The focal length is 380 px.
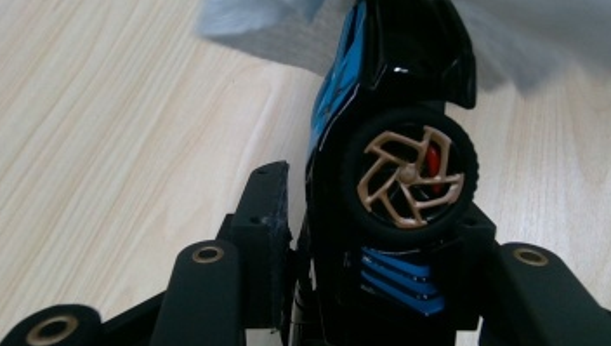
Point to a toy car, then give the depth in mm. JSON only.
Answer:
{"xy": [387, 133], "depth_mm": 67}

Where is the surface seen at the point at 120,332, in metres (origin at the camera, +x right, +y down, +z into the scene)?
(-0.031, 0.027, 0.063)

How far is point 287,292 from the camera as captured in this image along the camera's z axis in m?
0.085

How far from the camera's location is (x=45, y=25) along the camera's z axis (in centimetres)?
27.3

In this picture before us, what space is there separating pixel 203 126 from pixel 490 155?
0.148m

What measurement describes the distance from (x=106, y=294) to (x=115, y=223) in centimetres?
3.5

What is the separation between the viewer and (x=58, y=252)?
196mm

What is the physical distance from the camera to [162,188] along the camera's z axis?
199 mm

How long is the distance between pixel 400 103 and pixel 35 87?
0.270 meters

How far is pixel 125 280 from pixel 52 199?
7.1cm

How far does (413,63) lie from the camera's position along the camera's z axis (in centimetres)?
6.5

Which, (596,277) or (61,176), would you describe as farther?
(61,176)

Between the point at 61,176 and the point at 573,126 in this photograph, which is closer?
the point at 573,126

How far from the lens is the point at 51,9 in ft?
0.915

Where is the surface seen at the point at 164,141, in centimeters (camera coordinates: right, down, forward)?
(-7.9, -1.8, 21.0)

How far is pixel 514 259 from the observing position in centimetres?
6.8

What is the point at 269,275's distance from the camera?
7.6cm
